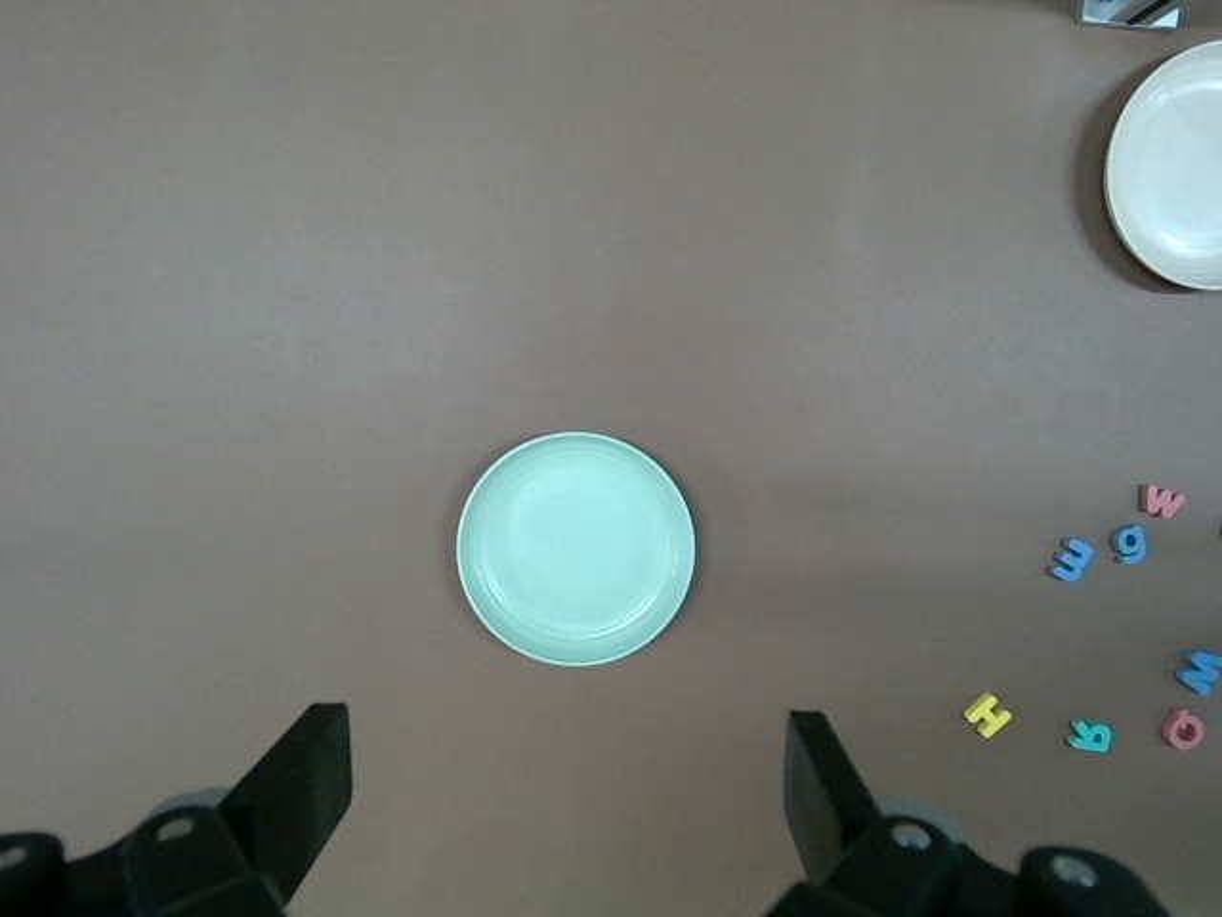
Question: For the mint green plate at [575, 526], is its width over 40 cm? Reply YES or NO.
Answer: NO

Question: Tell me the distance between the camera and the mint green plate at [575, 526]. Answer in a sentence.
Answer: Judging by eye, the mint green plate at [575, 526] is 63.9 cm from the camera.

